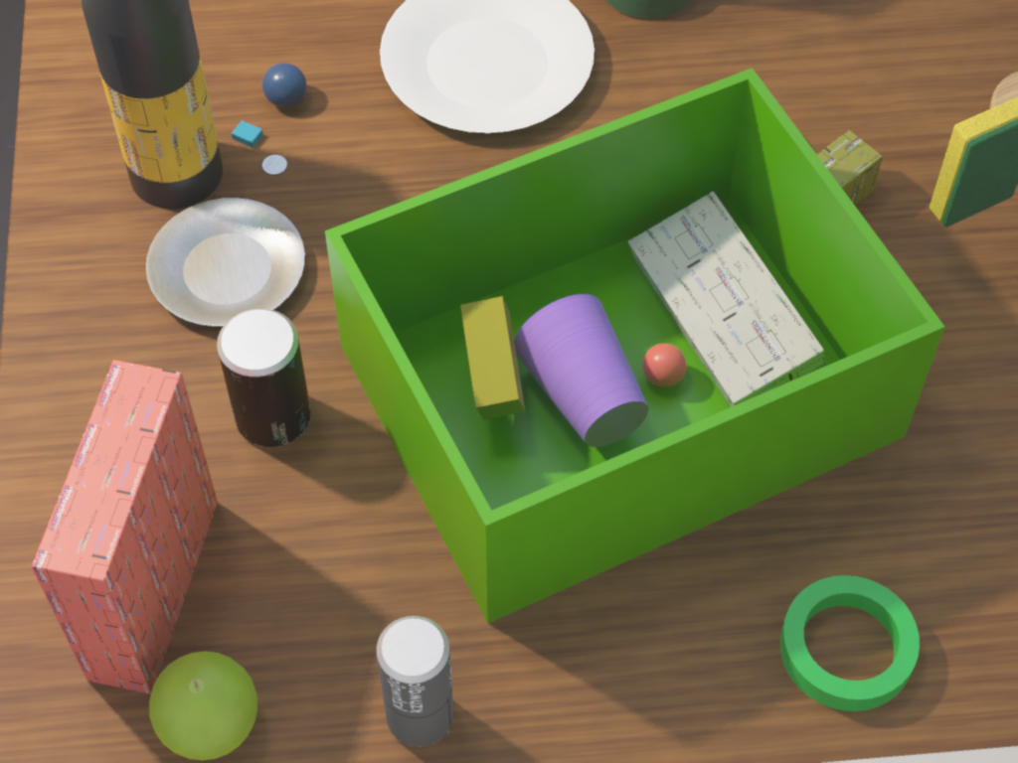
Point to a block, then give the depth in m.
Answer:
(492,358), 1.531 m

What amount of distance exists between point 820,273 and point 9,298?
726 mm

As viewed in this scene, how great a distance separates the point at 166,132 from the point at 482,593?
0.51 meters

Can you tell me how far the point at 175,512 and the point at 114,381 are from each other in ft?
0.40

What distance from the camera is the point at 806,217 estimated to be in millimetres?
1571

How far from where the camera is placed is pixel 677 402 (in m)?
1.59

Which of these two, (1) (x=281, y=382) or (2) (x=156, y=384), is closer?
(2) (x=156, y=384)

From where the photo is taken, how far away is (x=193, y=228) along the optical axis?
5.530ft

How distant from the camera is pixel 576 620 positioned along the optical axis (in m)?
1.49

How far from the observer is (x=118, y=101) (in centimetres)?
159.5

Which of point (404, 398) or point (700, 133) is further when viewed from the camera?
point (700, 133)

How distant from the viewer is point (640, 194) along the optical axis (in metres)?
1.64

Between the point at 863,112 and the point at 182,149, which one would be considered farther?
the point at 863,112

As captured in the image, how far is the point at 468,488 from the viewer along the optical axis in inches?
53.49

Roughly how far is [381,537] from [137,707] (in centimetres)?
24.0

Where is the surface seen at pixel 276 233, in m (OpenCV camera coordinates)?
(-0.213, -0.136, 1.682)

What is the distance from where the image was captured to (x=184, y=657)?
1.40 metres

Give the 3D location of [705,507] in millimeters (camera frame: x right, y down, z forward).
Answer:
(161, 103, 1502)
